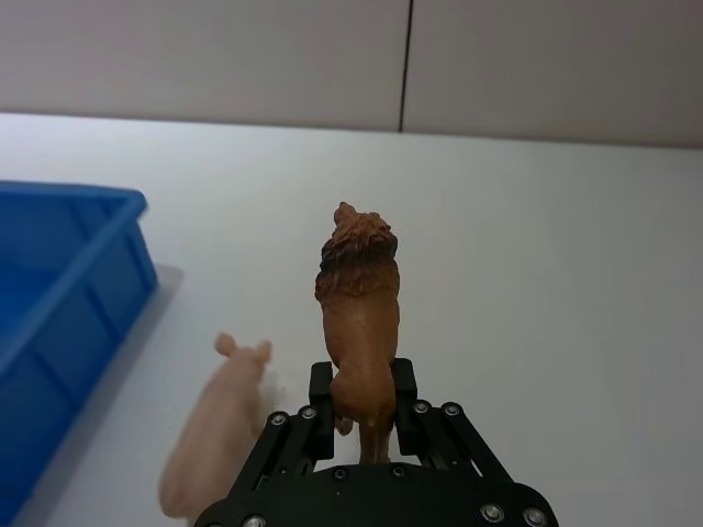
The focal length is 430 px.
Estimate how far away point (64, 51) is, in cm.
48.8
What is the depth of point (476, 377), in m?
0.267
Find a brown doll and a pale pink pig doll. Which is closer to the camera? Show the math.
Brown doll: at (357, 284), depth ≈ 16.0 cm
Pale pink pig doll: at (223, 427), depth ≈ 18.3 cm
Depths: 16.0 < 18.3
Closer to the camera: brown doll
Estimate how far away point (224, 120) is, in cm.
52.8
